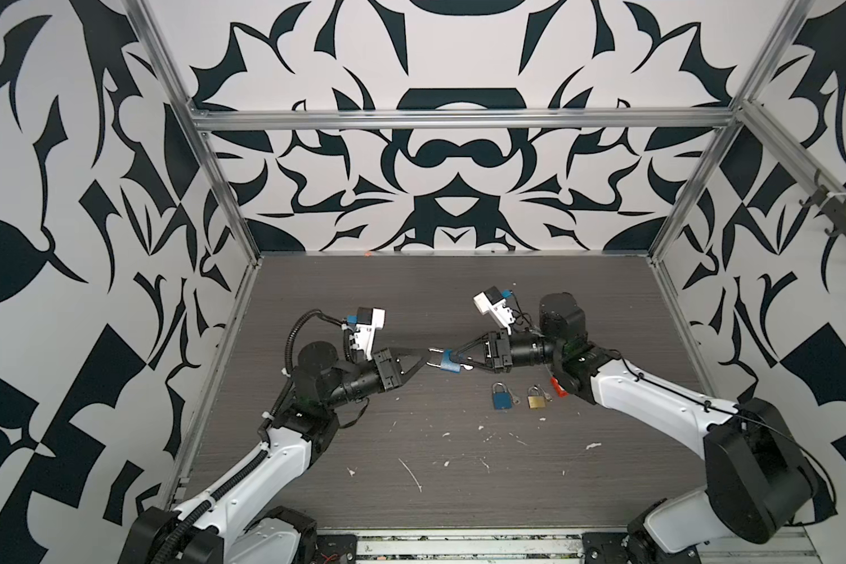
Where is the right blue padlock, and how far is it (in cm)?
(501, 401), 95.7 cm
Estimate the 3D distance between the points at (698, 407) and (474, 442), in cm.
48.8
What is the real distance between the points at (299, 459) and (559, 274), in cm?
90.2
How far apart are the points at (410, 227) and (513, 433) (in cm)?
62.6
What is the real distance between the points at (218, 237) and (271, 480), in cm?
79.5
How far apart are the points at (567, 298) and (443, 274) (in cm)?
60.1
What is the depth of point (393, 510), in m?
0.814
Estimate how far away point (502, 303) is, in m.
0.743
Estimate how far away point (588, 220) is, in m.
1.211
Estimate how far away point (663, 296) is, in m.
1.192
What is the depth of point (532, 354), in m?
0.702
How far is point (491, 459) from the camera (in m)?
0.871
